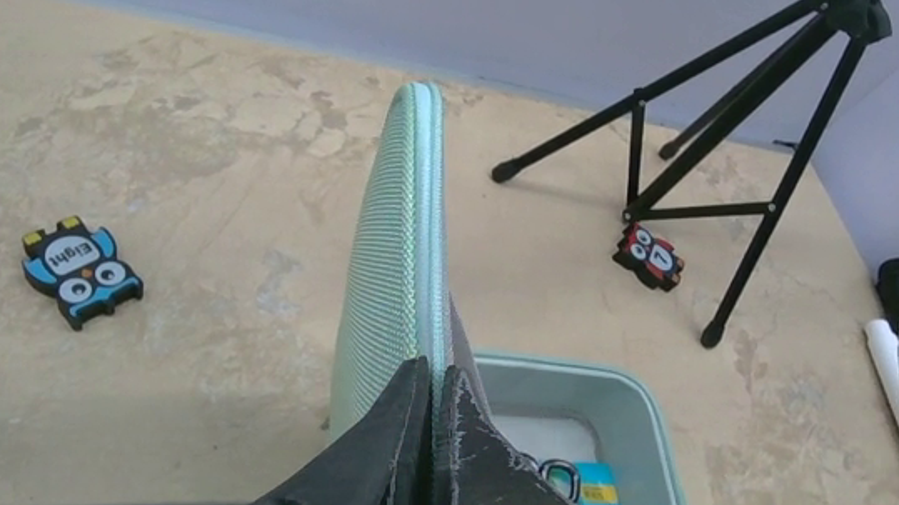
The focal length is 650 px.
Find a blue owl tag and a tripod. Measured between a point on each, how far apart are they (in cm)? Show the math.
Blue owl tag: pixel (79, 269), depth ≈ 41.5 cm
Tripod: pixel (749, 105), depth ≈ 55.1 cm
Difference across the image ≈ 50.9 cm
Depth difference = 55.1 - 41.5 = 13.6 cm
Total distance = √(difference across the image² + depth difference²) = √(50.9² + 13.6²) = 52.7 cm
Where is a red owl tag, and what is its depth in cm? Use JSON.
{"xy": [651, 257], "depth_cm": 64.9}
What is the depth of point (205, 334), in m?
0.446
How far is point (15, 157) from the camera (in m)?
0.456
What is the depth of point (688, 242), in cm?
71.7
